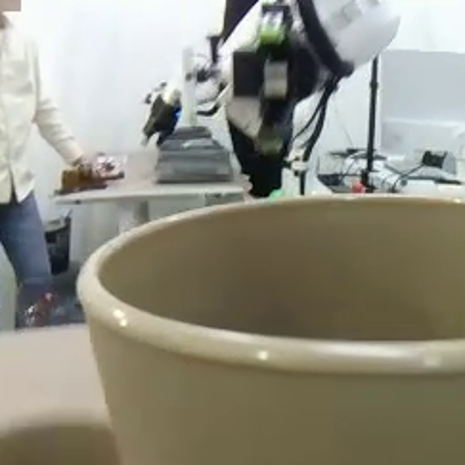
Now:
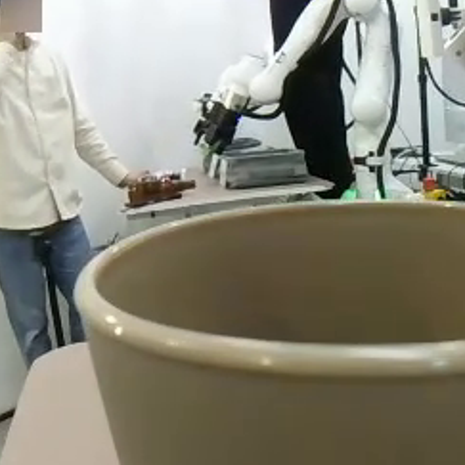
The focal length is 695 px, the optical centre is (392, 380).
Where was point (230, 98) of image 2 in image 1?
[170, 94]
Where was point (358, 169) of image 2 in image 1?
[285, 172]
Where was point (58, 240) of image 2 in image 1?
[10, 214]
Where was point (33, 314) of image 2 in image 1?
out of view
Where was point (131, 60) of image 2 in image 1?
[101, 43]
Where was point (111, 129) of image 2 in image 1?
[76, 108]
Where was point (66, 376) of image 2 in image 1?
out of view
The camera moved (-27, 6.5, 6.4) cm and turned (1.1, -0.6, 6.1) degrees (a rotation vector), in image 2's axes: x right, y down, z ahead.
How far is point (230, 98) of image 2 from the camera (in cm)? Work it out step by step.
Same point in image 1: (170, 94)
Lens distortion: too large to triangulate
Depth by eye ≈ 191.6 cm
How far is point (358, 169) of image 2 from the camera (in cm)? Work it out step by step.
Same point in image 1: (285, 172)
Lens distortion: too large to triangulate
Depth by eye ≈ 204.0 cm
